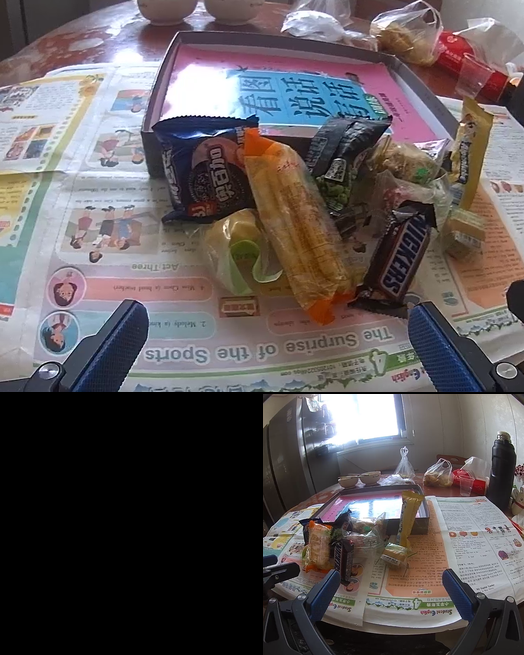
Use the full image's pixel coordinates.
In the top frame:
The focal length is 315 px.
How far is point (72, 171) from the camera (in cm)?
20.7
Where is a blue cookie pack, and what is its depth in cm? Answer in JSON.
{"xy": [206, 175], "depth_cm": 17.7}
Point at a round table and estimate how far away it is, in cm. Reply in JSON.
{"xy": [95, 34], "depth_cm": 41.4}
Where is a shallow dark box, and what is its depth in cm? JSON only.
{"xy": [420, 90], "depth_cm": 35.3}
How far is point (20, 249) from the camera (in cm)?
15.6
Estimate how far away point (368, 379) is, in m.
0.152
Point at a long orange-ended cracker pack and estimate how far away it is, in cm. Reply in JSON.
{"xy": [295, 221], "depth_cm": 15.7}
